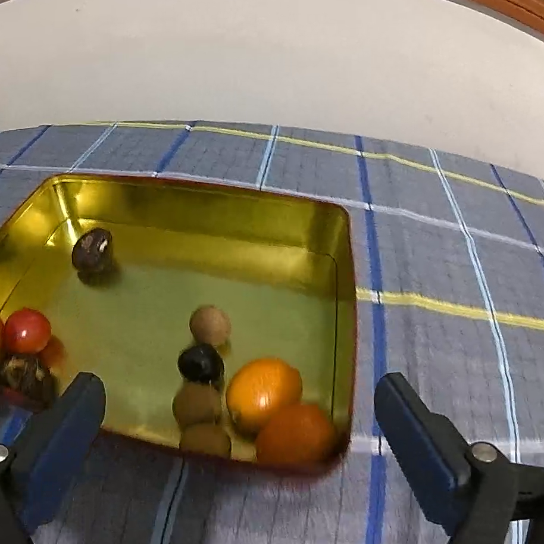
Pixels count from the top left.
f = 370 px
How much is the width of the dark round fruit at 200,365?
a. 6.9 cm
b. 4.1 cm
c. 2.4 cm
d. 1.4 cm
c. 2.4 cm
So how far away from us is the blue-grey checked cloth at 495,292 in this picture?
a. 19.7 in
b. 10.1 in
b. 10.1 in
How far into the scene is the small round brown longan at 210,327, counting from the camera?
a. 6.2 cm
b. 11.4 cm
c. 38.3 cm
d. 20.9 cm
d. 20.9 cm
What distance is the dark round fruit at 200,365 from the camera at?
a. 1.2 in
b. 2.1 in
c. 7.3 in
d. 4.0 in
c. 7.3 in
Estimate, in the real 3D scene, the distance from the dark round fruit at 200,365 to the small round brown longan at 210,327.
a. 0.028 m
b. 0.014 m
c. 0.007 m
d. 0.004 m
a. 0.028 m
